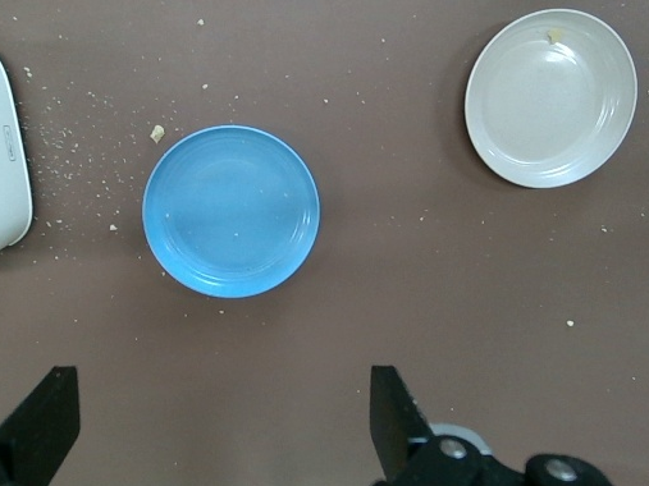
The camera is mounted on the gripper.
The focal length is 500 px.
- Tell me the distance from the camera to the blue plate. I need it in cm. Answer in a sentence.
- It's 57.2cm away.
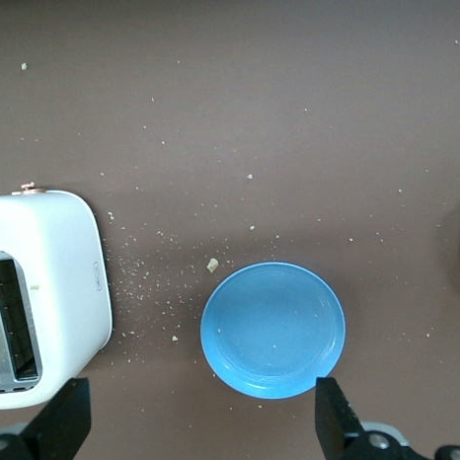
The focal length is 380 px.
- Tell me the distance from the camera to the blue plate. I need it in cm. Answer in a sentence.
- It's 54.1cm away.
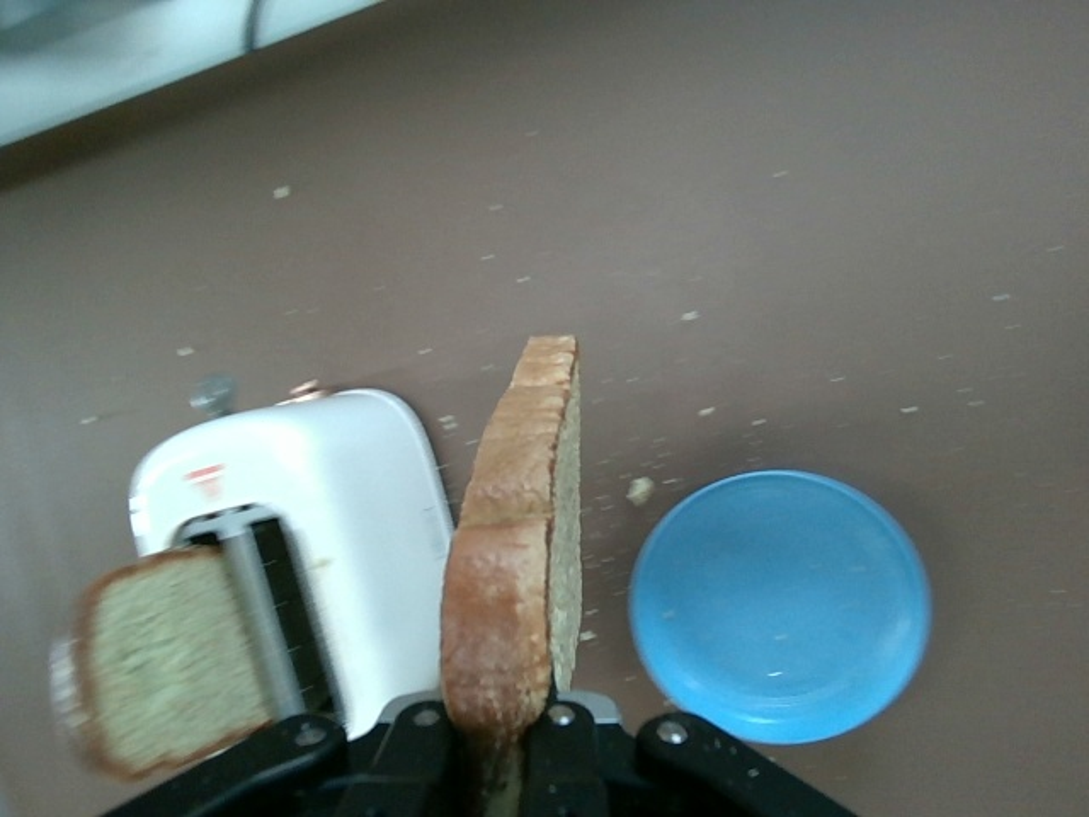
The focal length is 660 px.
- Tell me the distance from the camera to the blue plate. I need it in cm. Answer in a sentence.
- It's 47.5cm away.
